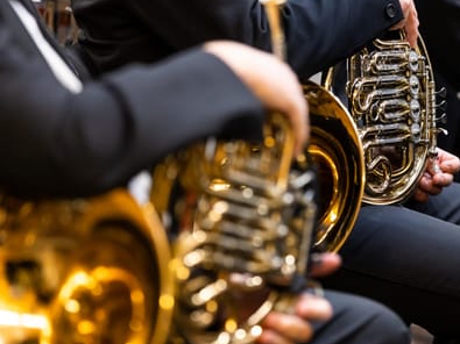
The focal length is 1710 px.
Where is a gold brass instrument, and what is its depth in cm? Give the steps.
Location: (391, 114)
Edges: (389, 33), (396, 200)
Span in pixels = √((396 − 389)² + (200 − 33)²) = 167 px
Real span ≈ 32.9 cm
Depth = focal length × real span / span in pixels = 1710 × 32.9 / 167 = 336.9 cm
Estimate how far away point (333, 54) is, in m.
3.094
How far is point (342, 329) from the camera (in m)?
2.698
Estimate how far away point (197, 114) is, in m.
2.401
